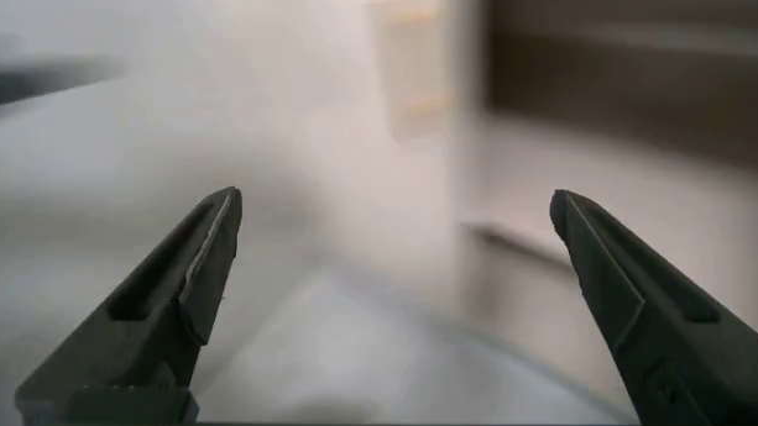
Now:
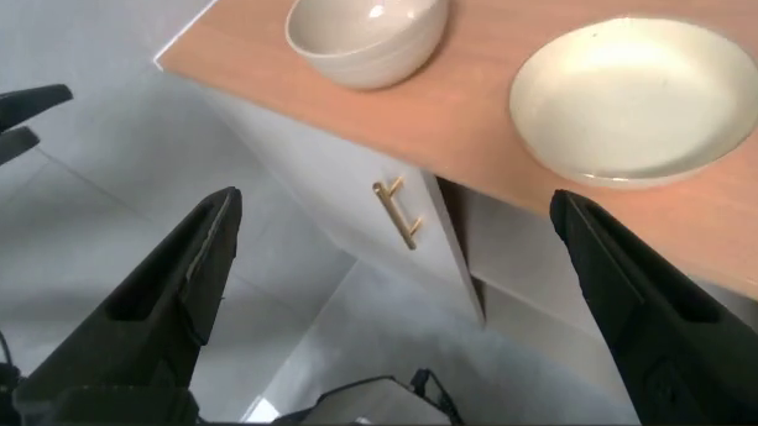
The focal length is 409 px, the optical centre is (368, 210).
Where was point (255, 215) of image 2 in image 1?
[218, 144]
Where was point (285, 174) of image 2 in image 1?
[261, 92]
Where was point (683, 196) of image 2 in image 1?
out of view
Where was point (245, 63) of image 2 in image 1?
out of view
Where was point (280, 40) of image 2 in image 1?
out of view
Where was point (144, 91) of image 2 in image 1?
out of view
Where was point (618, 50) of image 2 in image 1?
out of view
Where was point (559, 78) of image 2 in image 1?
out of view
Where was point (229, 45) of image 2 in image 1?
out of view
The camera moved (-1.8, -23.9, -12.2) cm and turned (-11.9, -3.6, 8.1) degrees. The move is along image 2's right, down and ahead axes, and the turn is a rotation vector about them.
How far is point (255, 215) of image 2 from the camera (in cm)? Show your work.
Same point in image 1: (218, 144)
Lens distortion: small
Corrected for the turn = (218, 144) rotated by (11.9, 3.6, -8.1) degrees = (226, 77)
Parallax in y = 77 - 215 = -138 px
Pixels from centre = 77 - 210 = -133 px
Depth = (focal length · move down - pixels from centre · move ahead) / parallax = (409 · (-23.9) - (-133) · (-12.2)) / (-138) = (-9775.1 - 1622.6) / (-138) = -11397.7 / (-138) = 82.6 cm
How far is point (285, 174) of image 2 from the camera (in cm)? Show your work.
Same point in image 1: (261, 92)
Lens distortion: small
Corrected for the turn = (261, 92) rotated by (11.9, 3.6, -8.1) degrees = (258, 12)
Parallax in y = 12 - 174 = -162 px
Pixels from centre = 12 - 210 = -198 px
Depth = (focal length · move down - pixels from centre · move ahead) / parallax = (409 · (-23.9) - (-198) · (-12.2)) / (-162) = (-9775.1 - 2415.6) / (-162) = -12190.7 / (-162) = 75.3 cm
